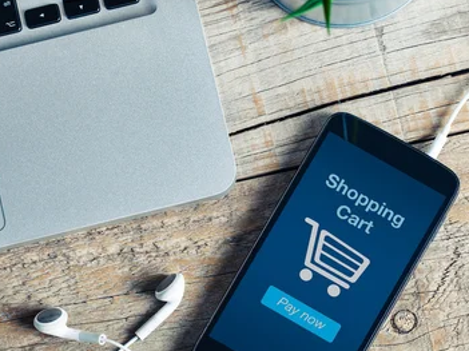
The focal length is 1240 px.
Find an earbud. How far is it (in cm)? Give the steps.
Location: (60, 327)
Endpoints: (35, 316), (104, 343)
Apparent span = sqrt((104 - 35)^2 + (343 - 316)^2) = 74 px
True span ≈ 3.7 cm
Distance = focal length * true span / apparent span = 1240 * 3.7 / 74 = 62.0 cm
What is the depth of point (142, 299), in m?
0.631
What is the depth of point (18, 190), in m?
0.604
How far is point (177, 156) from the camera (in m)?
0.599
